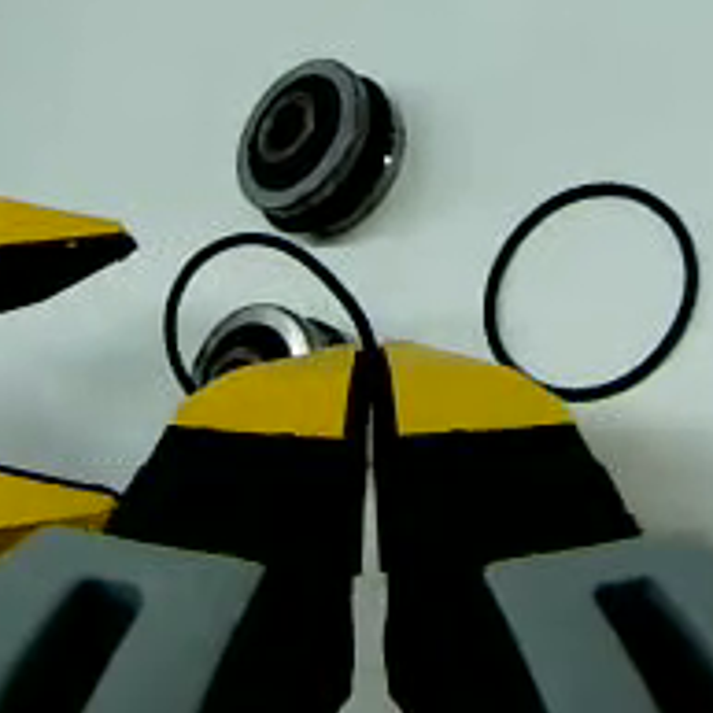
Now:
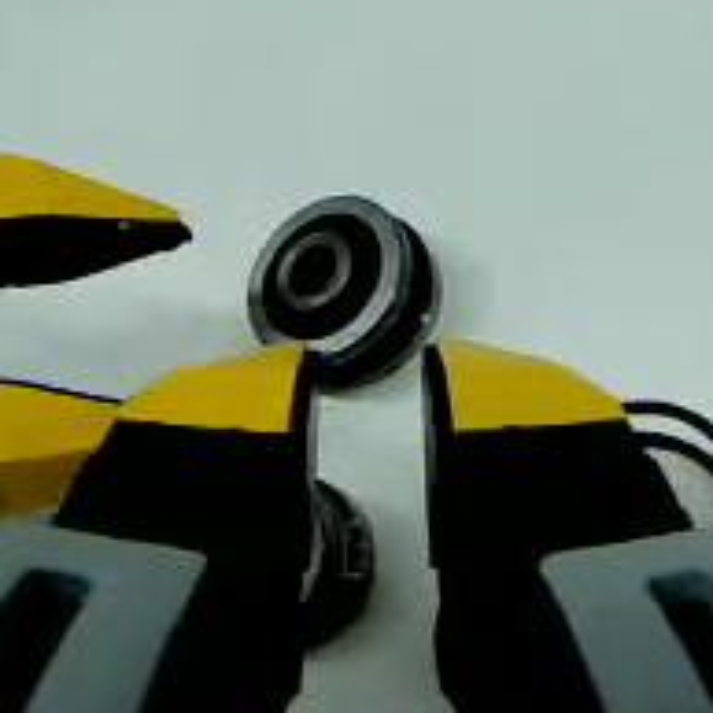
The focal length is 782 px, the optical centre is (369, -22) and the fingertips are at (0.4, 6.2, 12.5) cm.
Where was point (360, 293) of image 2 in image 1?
[326, 135]
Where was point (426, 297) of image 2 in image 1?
[390, 131]
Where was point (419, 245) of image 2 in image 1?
[379, 94]
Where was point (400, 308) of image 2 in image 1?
[365, 139]
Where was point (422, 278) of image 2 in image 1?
[383, 116]
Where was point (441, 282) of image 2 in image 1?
[404, 126]
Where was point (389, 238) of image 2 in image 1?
[350, 88]
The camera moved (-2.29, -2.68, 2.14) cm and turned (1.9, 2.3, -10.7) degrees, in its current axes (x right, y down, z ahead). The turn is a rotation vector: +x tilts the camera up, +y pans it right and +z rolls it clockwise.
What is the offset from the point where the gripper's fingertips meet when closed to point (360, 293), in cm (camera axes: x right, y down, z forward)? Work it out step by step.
In image 1: (326, 135)
Lens distortion: too large to triangulate
Depth ≈ 15.7 cm
Right of the camera ≈ -0.2 cm
Down from the camera ≈ 6.7 cm
From the fingertips = (right, down, depth) - fingertips = (-0.2, 6.7, 15.7) - (0.4, 6.2, 12.5) = (-0.6, 0.5, 3.2) cm
If I closed now, would that point be between the fingertips? no
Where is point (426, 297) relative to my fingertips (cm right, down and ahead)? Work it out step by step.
In image 1: (390, 131)
Lens distortion: too large to triangulate
Depth ≈ 16.2 cm
Right of the camera ≈ 1.3 cm
Down from the camera ≈ 7.0 cm
From the fingertips = (right, down, depth) - fingertips = (1.3, 7.0, 16.2) - (0.4, 6.2, 12.5) = (0.9, 0.8, 3.7) cm
If I closed now, would that point be between the fingertips? no
